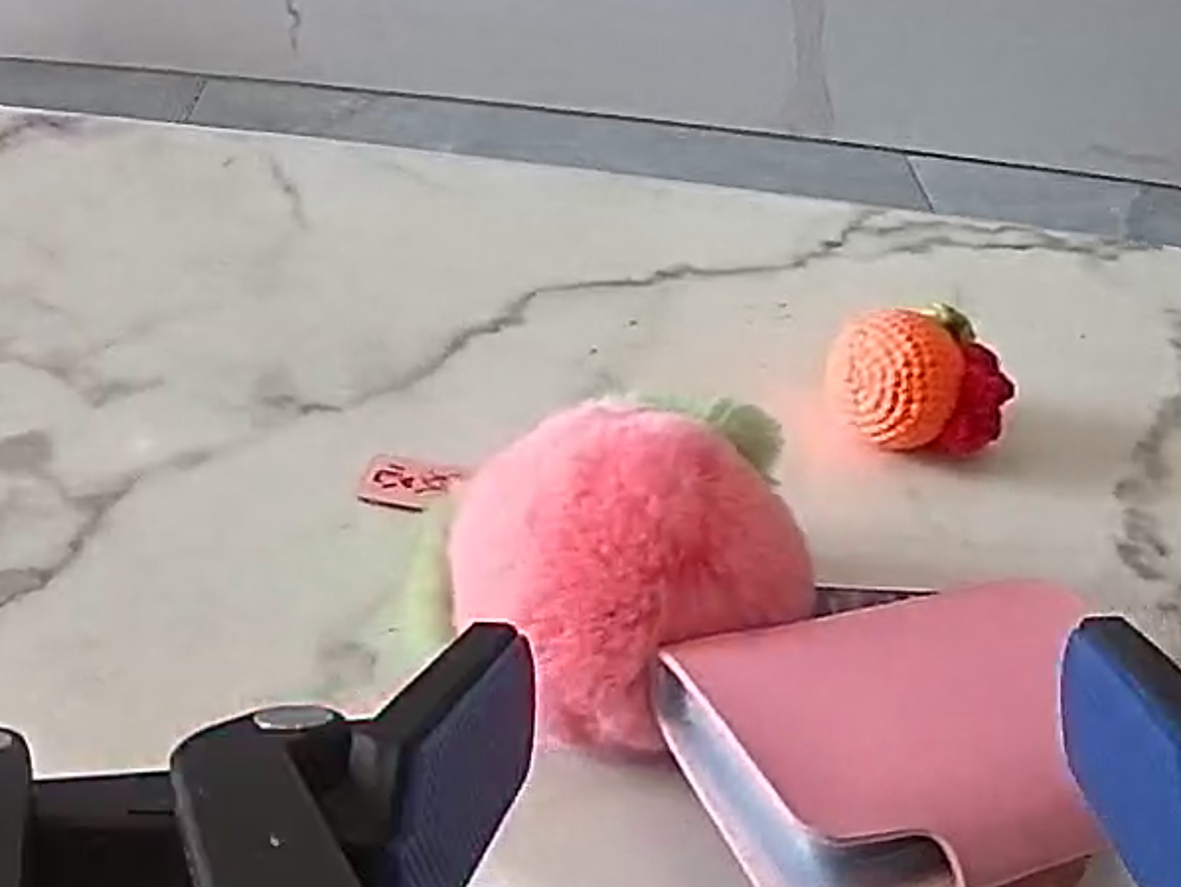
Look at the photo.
**From the middle of the image, which direction, left or right, should a sideways sweep go so that it reaches the border having never met the pink wallet?
a: left
b: right**
a

**After rotating the image 180 degrees, is the small orange crocheted fruit at (901,376) on the left or right of the fluffy pink plush fruit at (623,573)?
a: right
b: left**
b

**Would pulling the fluffy pink plush fruit at (623,573) toward the small orange crocheted fruit at (901,376) mean dragging it to the left in the image?
a: yes
b: no**
b

**Would a person facing the camera need to reach to their right to get the pink wallet?
a: no
b: yes**
a

